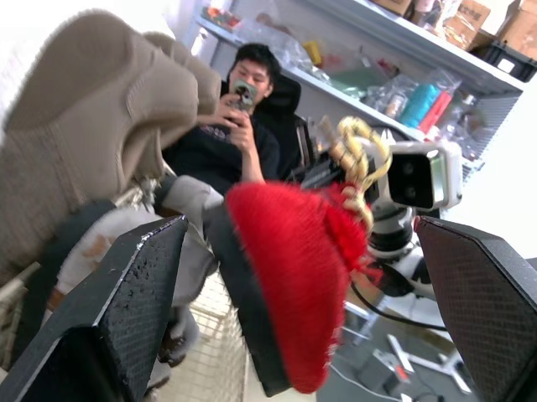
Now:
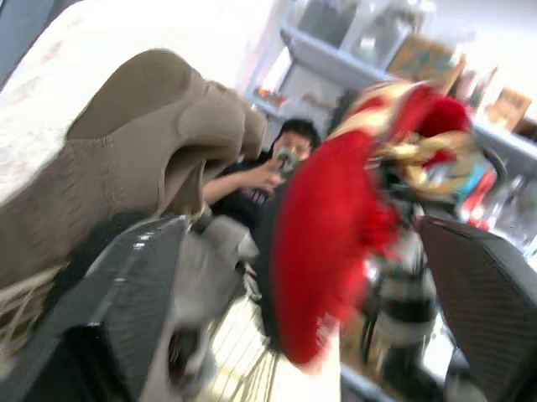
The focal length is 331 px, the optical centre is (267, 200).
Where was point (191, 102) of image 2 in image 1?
[137, 75]
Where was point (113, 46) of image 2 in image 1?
[36, 15]
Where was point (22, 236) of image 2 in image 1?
out of view
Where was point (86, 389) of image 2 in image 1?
on the gripper
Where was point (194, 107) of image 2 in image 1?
[140, 80]
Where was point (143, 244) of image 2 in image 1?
on the gripper
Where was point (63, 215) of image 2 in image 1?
[22, 212]
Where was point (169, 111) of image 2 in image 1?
[115, 89]
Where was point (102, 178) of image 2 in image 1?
[56, 170]
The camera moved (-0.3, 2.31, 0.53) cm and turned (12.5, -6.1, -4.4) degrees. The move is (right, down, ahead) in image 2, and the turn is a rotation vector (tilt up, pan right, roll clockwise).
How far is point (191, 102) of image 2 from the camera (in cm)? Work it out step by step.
Match in image 1: (137, 75)
Lens distortion: small
With the camera's turn undone = (137, 75) rotated by (-12.5, 6.1, 4.4) degrees = (189, 148)
Disparity in y = 148 − 102 = 46 px
Pixels from centre = 148 − 200 = -52 px
Depth = (focal length × move down − pixels from centre × move ahead) ÷ disparity = (331 × 2.31 − (-52) × 0.53) ÷ 46 = (764.61 − (-27.56)) ÷ 46 = 792.17 ÷ 46 = 17.2 cm
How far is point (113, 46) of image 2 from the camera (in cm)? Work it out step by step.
Match in image 1: (36, 15)
Lens distortion: small
With the camera's turn undone = (36, 15) rotated by (-12.5, 6.1, 4.4) degrees = (112, 95)
Disparity in y = 95 − 46 = 49 px
Pixels from centre = 95 − 200 = -105 px
Depth = (focal length × move down − pixels from centre × move ahead) ÷ disparity = (331 × 2.31 − (-105) × 0.53) ÷ 49 = (764.61 − (-55.65)) ÷ 49 = 820.26 ÷ 49 = 16.7 cm
